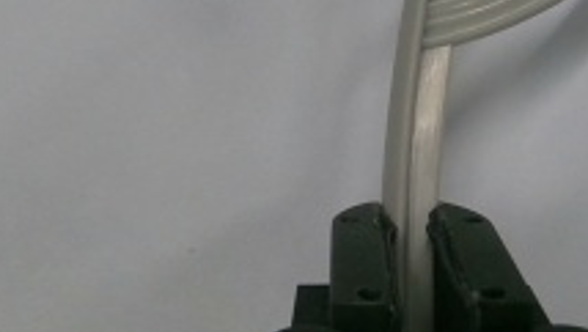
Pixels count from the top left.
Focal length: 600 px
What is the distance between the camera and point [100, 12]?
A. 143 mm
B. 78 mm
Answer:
A. 143 mm
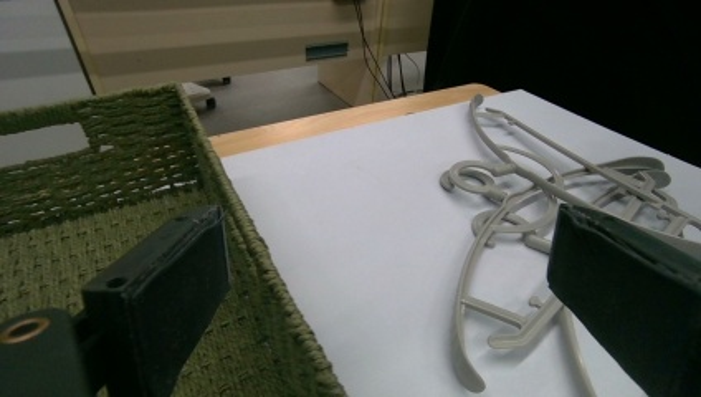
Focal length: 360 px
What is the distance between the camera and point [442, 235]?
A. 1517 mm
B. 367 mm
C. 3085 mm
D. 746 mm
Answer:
B. 367 mm
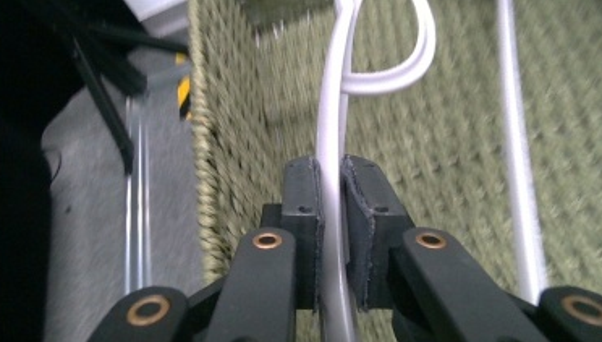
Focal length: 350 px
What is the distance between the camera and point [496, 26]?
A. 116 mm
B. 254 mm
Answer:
B. 254 mm
